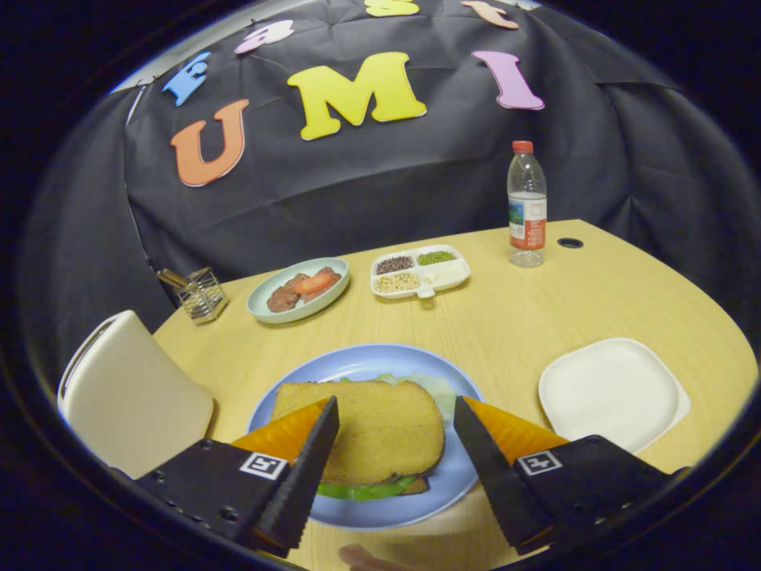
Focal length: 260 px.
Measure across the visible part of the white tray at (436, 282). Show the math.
Actual size ≈ 16.6 cm
Opposite edges: (370, 281), (467, 265)
Size in pixels = √((467 − 370)² + (281 − 265)²) = 98 px
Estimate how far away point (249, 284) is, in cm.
58.7
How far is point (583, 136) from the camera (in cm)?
51.5
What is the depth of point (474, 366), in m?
0.24
